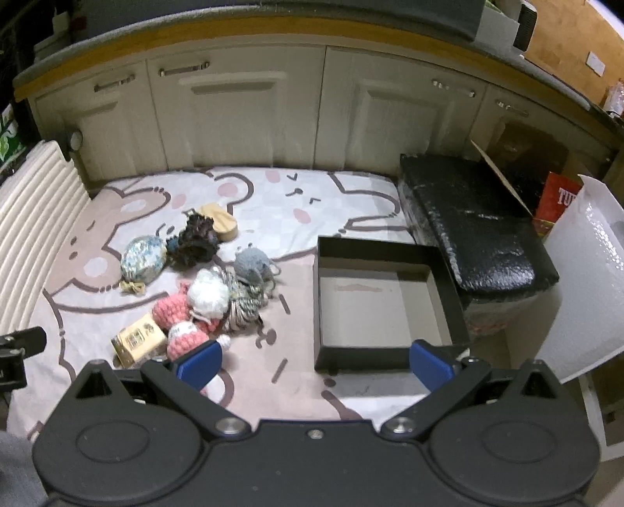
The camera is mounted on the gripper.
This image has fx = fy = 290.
The surface at <273, 190> is it farther from camera than the surface at <85, 280>?
Yes

The surface at <402, 205> is it farther from camera than the surface at <288, 488>?
Yes

So how far away from us is the surface at <419, 334> in this picture? I need it in cm. Roughly is fine. Tell me briefly.
Somewhere near 40 cm.

Let me know whether the surface at <300, 58> is farther from the camera than 33 cm.
Yes

How far apart are the surface at <85, 280> and the surface at <521, 64> in real space, point to point? I need it in cm. Roughly is fine. Tell me briefly.
Roughly 94 cm.

What's the spatial distance between the surface at <273, 190> and the surface at <402, 205>? I need it in cm. Roughly is fine. Tell me briefly.
Close to 27 cm.

